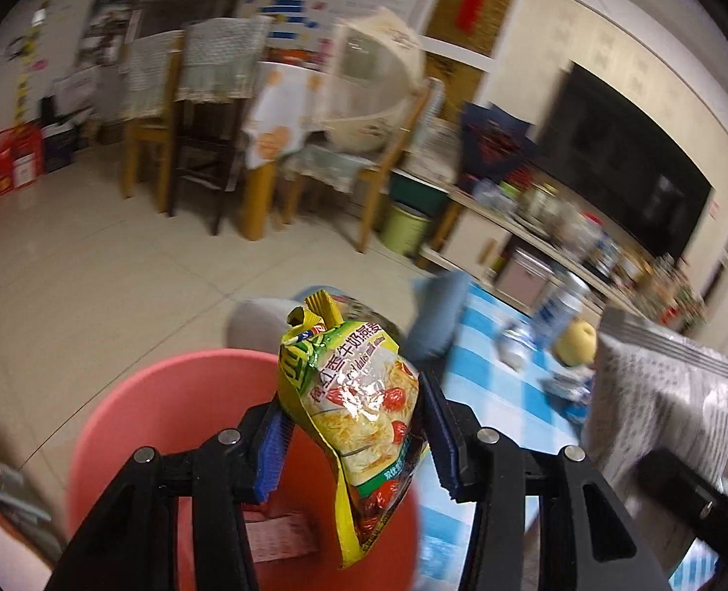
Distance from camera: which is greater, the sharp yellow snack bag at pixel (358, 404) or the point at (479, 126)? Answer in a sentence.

The point at (479, 126) is the farther one.

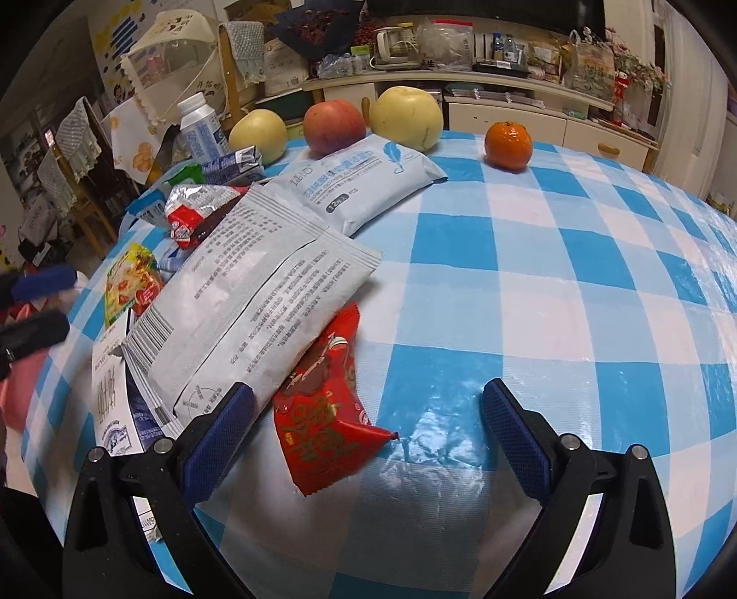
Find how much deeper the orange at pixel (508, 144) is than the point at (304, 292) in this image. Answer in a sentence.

It's 8.7 centimetres deeper.

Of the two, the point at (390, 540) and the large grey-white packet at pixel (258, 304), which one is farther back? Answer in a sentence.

The farther one is the large grey-white packet at pixel (258, 304).

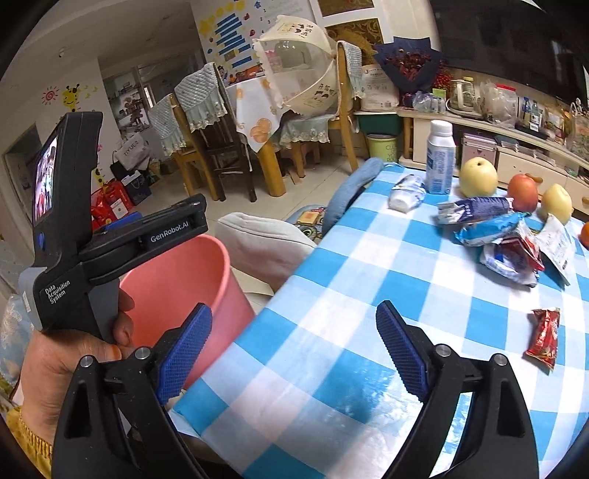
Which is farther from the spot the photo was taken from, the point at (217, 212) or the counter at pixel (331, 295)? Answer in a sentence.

That would be the point at (217, 212).

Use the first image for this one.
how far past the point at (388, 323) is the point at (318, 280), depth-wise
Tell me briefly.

Just about 51.2 centimetres.

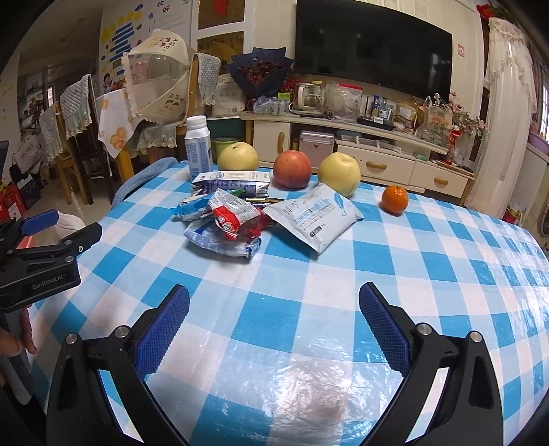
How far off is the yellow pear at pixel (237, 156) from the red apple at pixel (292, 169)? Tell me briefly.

Roughly 10.3 centimetres in a straight line.

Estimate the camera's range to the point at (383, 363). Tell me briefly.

Roughly 14.3 centimetres from the viewpoint.

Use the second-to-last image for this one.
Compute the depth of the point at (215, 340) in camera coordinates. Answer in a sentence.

It's 21.0 centimetres away.

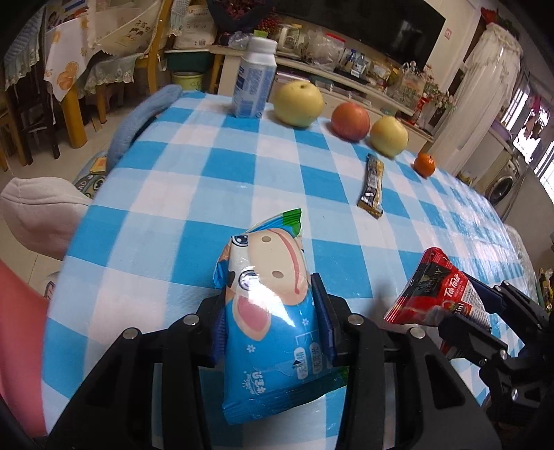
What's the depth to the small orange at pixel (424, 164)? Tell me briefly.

35.5 centimetres or so.

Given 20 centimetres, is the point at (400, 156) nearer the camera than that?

No.

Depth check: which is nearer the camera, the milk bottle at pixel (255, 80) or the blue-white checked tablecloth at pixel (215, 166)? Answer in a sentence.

The nearer one is the blue-white checked tablecloth.

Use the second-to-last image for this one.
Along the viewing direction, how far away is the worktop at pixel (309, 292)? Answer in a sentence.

That's 21.2 centimetres.

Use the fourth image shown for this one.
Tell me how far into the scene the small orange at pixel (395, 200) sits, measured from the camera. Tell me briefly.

Estimated at 32.0 centimetres.

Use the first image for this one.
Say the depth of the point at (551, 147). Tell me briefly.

122.1 centimetres from the camera.

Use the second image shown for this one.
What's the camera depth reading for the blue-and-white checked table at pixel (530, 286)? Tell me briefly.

Maybe 14.9 centimetres.

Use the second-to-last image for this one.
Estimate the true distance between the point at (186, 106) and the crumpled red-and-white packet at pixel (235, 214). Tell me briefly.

131.5 centimetres or so.

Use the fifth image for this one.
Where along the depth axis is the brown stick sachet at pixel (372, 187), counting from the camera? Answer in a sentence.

I'd say 24.6 centimetres.

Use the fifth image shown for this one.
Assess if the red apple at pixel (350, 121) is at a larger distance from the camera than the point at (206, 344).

Yes.

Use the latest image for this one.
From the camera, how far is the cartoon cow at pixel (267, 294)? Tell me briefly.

About 8.7 centimetres.

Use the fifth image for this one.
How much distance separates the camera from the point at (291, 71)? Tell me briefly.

Somewhere near 103.4 centimetres.

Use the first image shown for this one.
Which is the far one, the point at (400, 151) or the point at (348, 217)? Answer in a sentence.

The more distant is the point at (348, 217).

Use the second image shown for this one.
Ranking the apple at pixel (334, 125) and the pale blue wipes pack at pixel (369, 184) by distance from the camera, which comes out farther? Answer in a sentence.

I'd go with the apple.

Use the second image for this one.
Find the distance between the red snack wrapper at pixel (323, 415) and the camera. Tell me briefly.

Estimated at 9.8 centimetres.

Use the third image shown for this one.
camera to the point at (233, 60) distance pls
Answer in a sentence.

That's 171.2 centimetres.

